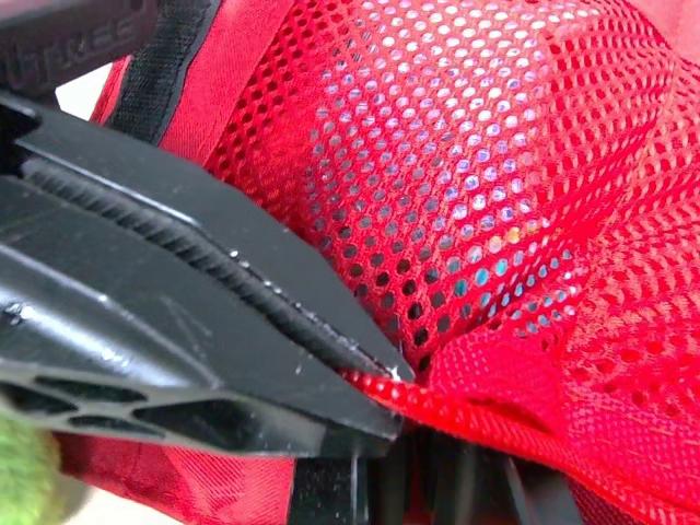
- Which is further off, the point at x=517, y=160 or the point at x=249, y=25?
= point at x=249, y=25
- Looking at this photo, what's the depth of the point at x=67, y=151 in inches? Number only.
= 2.4
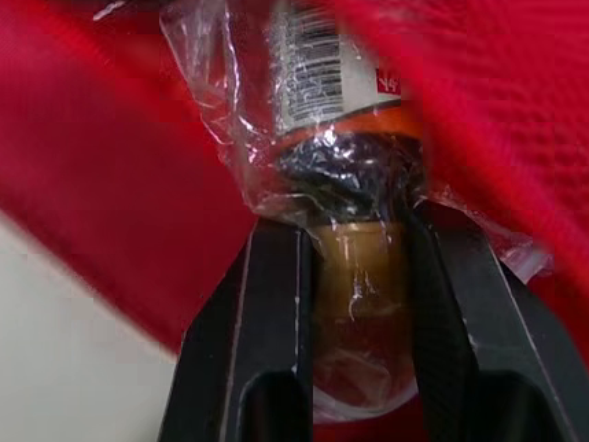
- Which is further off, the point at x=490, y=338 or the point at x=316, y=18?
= point at x=316, y=18
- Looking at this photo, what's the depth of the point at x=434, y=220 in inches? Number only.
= 3.2
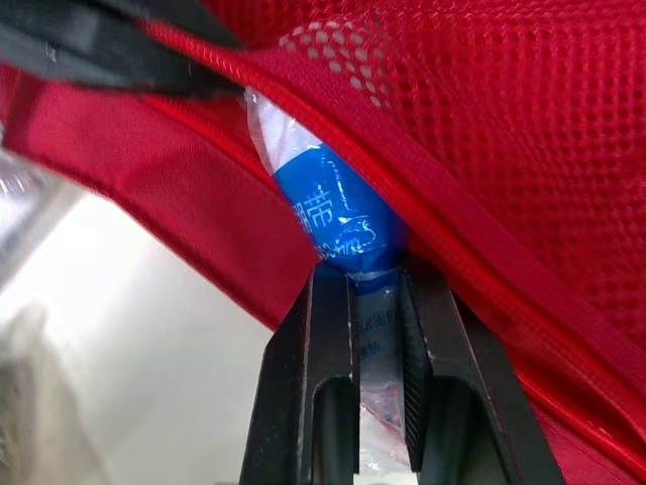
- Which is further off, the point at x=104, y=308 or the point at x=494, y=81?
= point at x=104, y=308
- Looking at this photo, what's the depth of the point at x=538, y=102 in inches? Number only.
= 4.7
